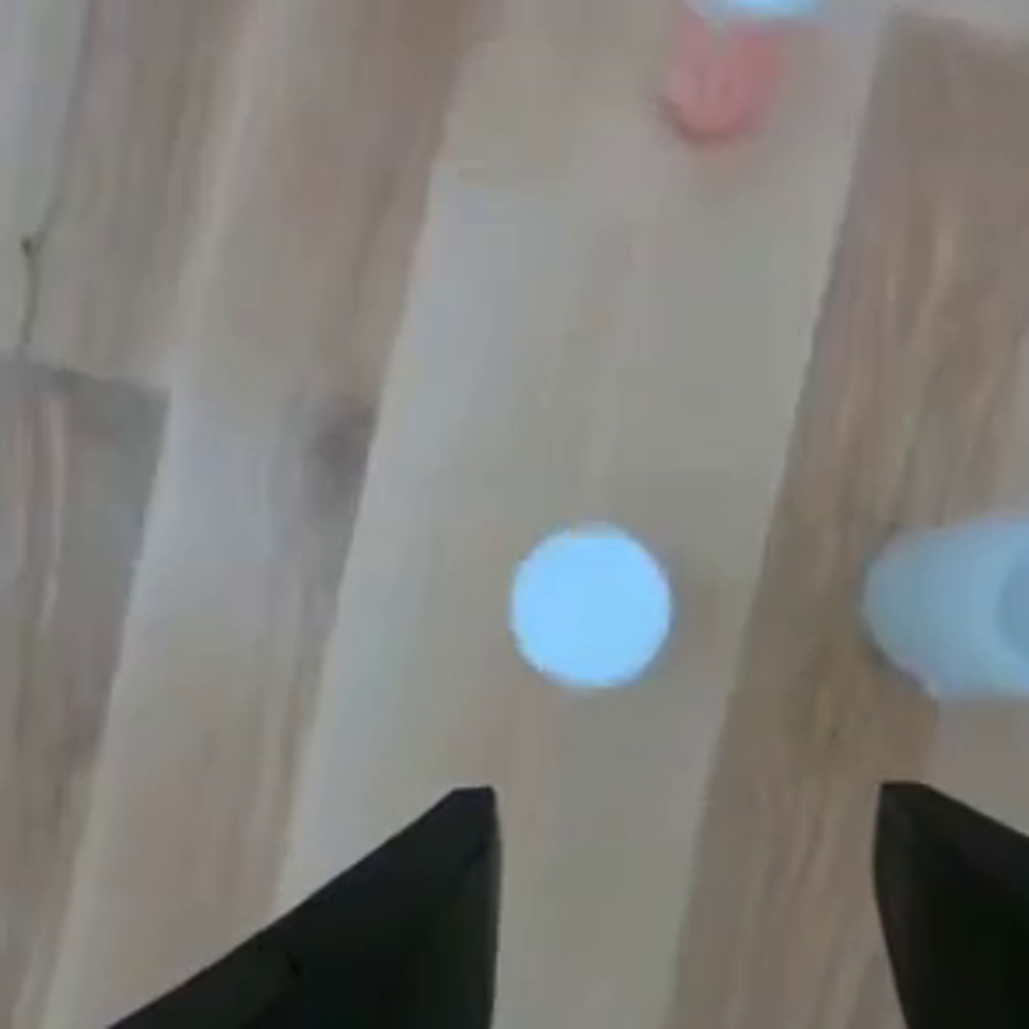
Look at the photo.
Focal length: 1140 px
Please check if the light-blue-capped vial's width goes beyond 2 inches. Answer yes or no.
No.
